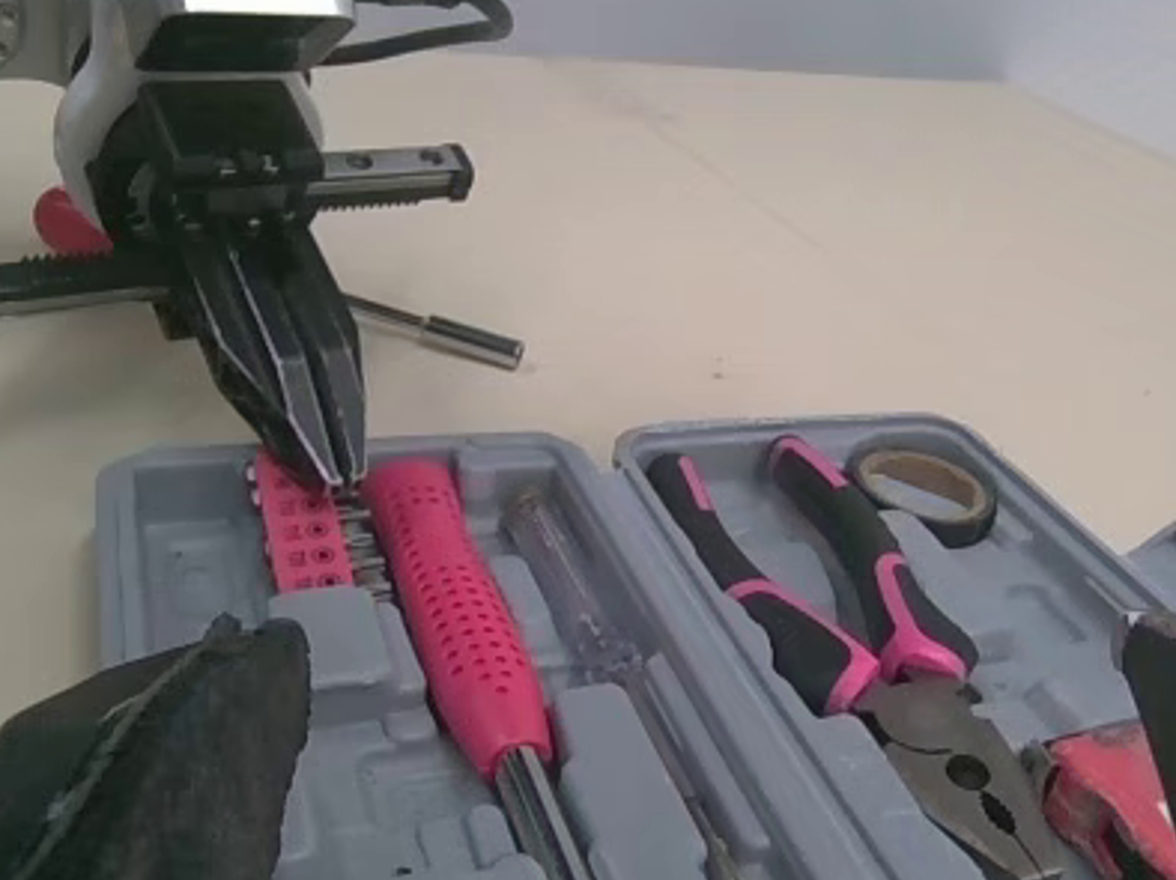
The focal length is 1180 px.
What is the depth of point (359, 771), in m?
0.220
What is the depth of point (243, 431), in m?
0.328
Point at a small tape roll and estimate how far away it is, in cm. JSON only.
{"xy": [947, 496], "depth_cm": 34.6}
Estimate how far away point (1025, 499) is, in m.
0.333
